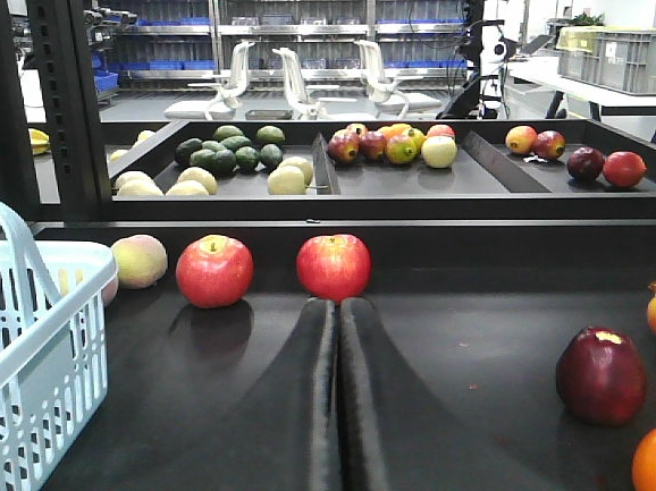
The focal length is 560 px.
The darker red apple located at column 213, row 272 or the basket handle, farther from camera?
The darker red apple.
Estimate the camera's range to the slotted basket. [inches]
16.1 in.
How far should the jaws open to grab the darker red apple located at column 213, row 272 in inches?
3.7 in.
